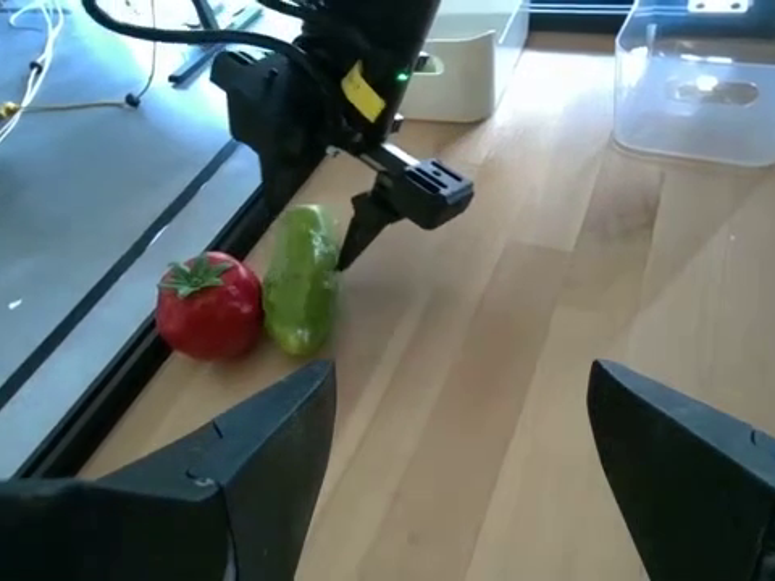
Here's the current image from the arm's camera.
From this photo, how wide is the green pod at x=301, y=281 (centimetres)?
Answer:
I'd put it at 4.8 centimetres.
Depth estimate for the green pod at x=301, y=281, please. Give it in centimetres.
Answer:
I'd say 33.1 centimetres.
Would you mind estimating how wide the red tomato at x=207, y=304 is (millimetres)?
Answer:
60 millimetres or so.
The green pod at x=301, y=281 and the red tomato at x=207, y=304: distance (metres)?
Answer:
It's about 0.057 metres.
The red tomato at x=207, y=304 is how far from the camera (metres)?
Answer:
Roughly 0.312 metres.
